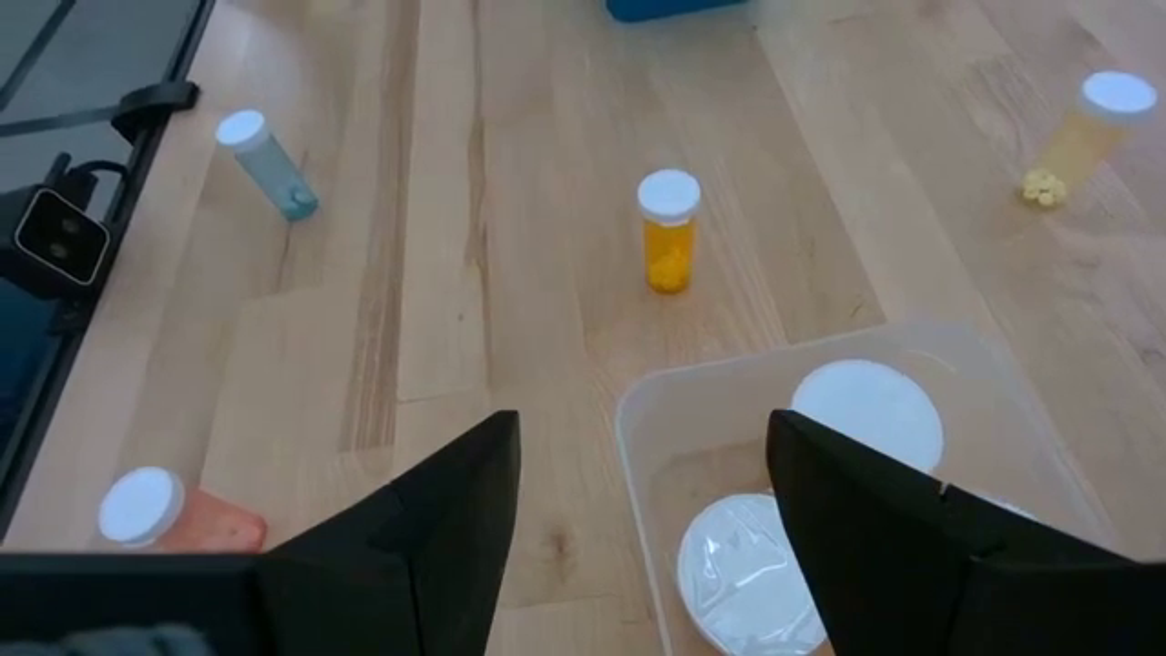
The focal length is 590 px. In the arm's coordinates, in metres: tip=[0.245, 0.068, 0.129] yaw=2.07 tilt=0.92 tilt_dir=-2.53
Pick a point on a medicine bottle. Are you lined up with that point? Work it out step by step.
Medicine bottle: pixel (164, 516)
Going straight down, the gripper lands at: (666, 565)
Gap right in the picture: about -0.168 m
Gap up in the picture: about 0.010 m
Picture right, in the arm's axes = (cos(yaw), sin(yaw)) = (cos(2.07), sin(2.07)) = (-0.479, 0.878)
Picture up, in the arm's axes = (-sin(yaw), cos(yaw)) = (-0.878, -0.479)
Move = gap right * picture right + gap up * picture up = -0.168 * (-0.479, 0.878) + 0.010 * (-0.878, -0.479) = (0.072, -0.152) m
Target = tip + move = (0.245, 0.068) + (0.072, -0.152) = (0.317, -0.084) m
Length of the move = sqrt(0.072^2 + (-0.152)^2) = 0.168 m
Lined up (within 0.02 m)? 0.168 >= 0.02, so no
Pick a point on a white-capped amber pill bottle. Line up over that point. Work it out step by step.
White-capped amber pill bottle: pixel (1119, 97)
Going straight down, the gripper lands at: (666, 565)
Gap right in the picture: about 0.200 m
Gap up in the picture: about 0.169 m
Picture right, in the arm's axes = (cos(yaw), sin(yaw)) = (cos(2.07), sin(2.07)) = (-0.479, 0.878)
Picture up, in the arm's axes = (-sin(yaw), cos(yaw)) = (-0.878, -0.479)
Move = gap right * picture right + gap up * picture up = 0.200 * (-0.479, 0.878) + 0.169 * (-0.878, -0.479) = (-0.244, 0.095) m
Target = tip + move = (0.245, 0.068) + (-0.244, 0.095) = (0.001, 0.163) m
Length of the move = sqrt((-0.244)^2 + 0.095^2) = 0.262 m
Lined up before the move (within 0.02 m)? 0.262 >= 0.02, so no
